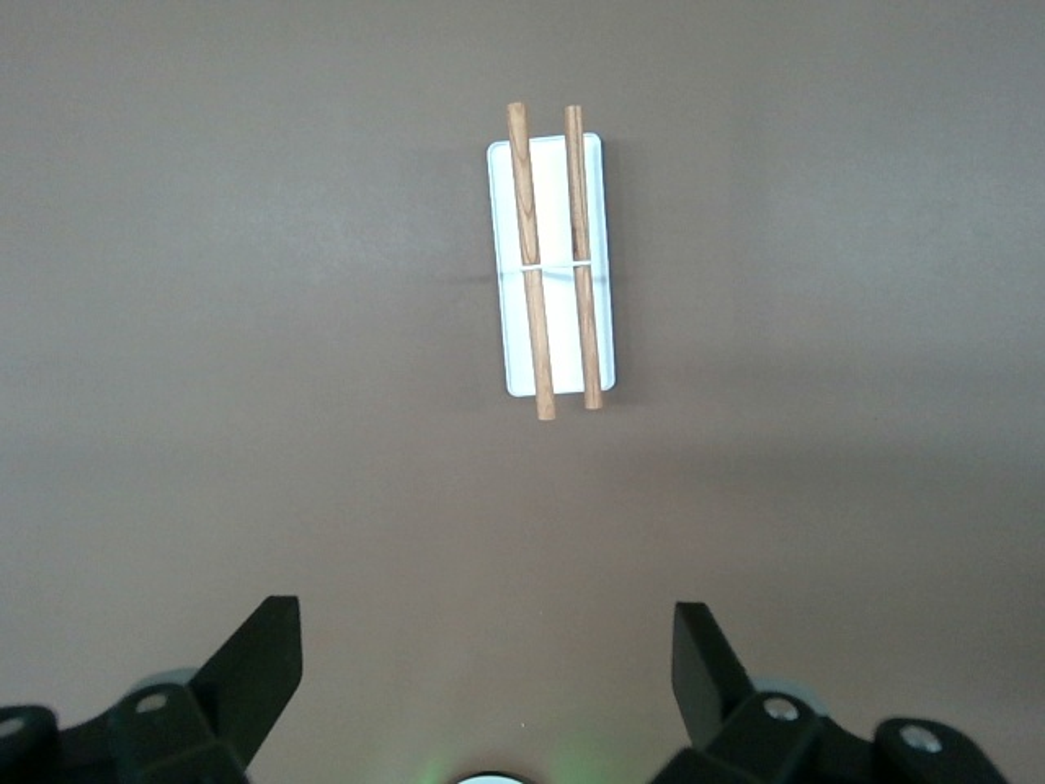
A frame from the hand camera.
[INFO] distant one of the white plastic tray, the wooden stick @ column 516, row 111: The white plastic tray
